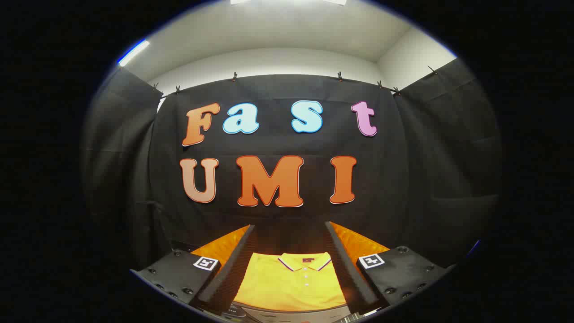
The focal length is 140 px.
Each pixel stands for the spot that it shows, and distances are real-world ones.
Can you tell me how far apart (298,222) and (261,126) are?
0.712 meters

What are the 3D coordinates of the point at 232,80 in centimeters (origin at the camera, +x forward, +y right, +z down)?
(89.1, -46.2, -75.9)

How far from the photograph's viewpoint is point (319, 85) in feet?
3.070

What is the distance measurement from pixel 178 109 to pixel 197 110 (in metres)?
0.234

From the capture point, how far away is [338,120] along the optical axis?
0.898 metres

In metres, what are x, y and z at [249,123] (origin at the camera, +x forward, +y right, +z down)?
(0.853, -0.262, -0.294)

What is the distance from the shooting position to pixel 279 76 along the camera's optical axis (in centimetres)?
92.3

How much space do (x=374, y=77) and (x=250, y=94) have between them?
1.339 m

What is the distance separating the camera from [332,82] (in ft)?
3.126

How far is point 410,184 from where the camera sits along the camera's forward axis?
87.4 cm

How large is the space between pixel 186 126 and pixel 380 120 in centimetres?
150.3

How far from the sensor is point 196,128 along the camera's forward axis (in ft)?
2.730

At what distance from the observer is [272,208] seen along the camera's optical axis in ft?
2.686

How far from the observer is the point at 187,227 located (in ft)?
2.518

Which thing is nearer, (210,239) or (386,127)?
(210,239)
